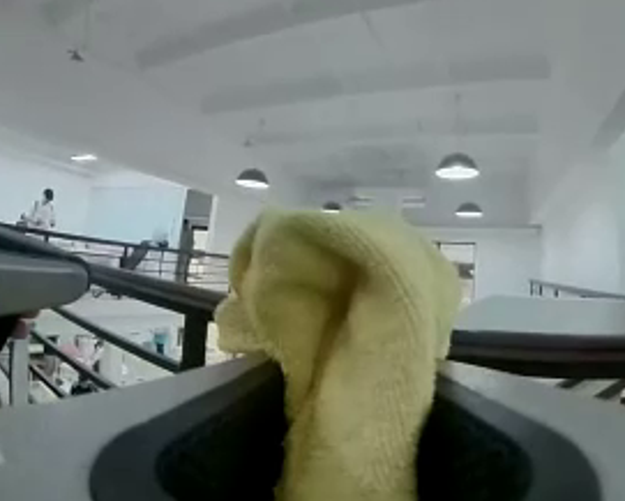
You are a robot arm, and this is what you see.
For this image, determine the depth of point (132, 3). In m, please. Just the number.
3.144
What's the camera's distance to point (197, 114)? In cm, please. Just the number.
541.0
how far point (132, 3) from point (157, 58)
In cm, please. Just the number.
102.5
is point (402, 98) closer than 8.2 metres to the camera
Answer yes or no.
Yes
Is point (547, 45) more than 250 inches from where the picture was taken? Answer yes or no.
No
